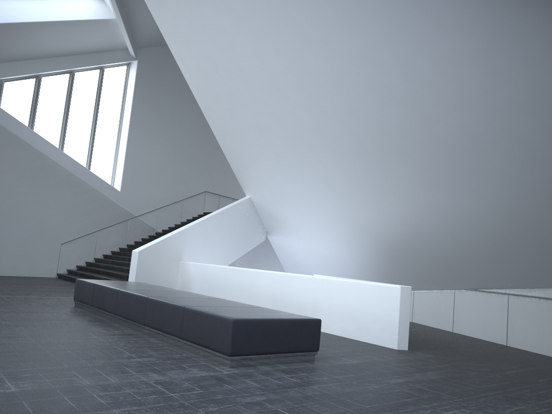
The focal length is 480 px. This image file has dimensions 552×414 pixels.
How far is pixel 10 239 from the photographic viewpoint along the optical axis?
16.6 meters

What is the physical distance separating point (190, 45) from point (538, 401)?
37.4 feet

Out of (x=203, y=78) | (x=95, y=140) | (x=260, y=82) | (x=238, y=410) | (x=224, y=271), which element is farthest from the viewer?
(x=95, y=140)

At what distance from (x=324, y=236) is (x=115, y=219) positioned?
9458 millimetres

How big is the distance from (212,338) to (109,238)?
15.3 meters

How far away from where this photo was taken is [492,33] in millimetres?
6530

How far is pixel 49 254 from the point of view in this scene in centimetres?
1777

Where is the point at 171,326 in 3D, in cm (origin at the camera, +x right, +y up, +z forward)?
(-146, -168, 668)

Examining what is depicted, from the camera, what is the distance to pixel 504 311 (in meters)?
10.4

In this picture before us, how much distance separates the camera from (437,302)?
12.7m

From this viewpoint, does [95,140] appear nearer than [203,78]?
No

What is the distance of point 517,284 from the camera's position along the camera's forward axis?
10072mm

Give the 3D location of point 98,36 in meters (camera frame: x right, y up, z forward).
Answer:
(-6.79, 6.54, 18.33)

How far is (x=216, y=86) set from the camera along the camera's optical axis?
536 inches

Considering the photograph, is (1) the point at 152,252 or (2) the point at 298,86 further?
(1) the point at 152,252

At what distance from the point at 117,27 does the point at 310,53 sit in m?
11.9

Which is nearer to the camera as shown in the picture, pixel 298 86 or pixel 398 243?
pixel 298 86

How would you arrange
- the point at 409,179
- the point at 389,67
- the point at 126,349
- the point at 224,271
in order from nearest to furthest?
the point at 126,349
the point at 389,67
the point at 409,179
the point at 224,271

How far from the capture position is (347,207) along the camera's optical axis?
515 inches

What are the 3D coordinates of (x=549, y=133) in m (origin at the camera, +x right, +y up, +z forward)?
(4.00, 1.07, 6.98)

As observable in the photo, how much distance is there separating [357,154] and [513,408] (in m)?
6.84

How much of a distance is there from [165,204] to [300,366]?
1744cm

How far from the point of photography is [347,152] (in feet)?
36.7
